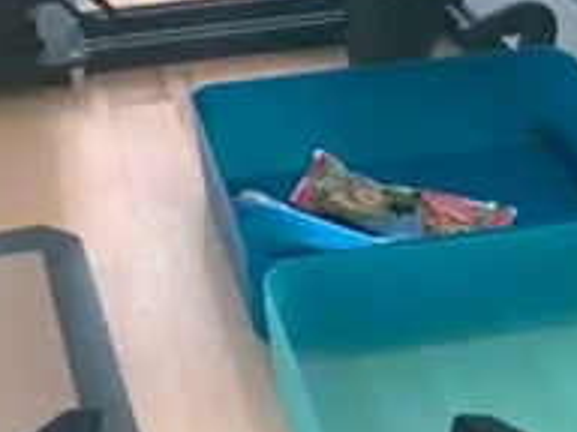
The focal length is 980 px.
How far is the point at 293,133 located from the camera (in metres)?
0.646

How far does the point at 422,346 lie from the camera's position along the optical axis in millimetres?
535

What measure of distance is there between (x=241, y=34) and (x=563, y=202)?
297 mm

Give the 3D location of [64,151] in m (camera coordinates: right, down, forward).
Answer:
(-0.161, -0.046, 0.684)

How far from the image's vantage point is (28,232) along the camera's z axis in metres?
0.608

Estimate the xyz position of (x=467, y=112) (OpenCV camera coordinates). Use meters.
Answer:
(0.117, -0.068, 0.680)

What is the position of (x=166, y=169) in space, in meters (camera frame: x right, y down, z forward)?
(-0.086, -0.032, 0.670)

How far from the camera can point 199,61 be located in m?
0.793

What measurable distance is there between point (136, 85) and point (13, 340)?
292mm

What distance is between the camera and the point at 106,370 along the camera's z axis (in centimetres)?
51.3

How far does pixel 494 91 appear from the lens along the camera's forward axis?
679 millimetres

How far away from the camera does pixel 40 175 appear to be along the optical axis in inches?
25.96

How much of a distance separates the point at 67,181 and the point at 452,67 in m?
0.267

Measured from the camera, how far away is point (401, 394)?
19.95 inches

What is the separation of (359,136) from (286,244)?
0.123m

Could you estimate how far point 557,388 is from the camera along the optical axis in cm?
51.3

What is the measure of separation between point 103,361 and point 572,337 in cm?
25.6

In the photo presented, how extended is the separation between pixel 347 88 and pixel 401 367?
202 millimetres
